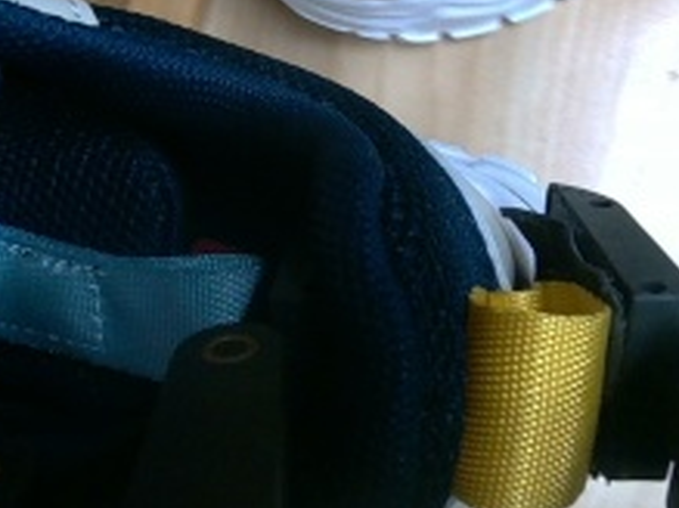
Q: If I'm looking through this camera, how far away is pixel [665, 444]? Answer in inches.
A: 3.2 inches.
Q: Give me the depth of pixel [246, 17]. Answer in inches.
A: 8.6 inches.
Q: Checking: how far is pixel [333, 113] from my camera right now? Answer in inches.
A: 3.6 inches.
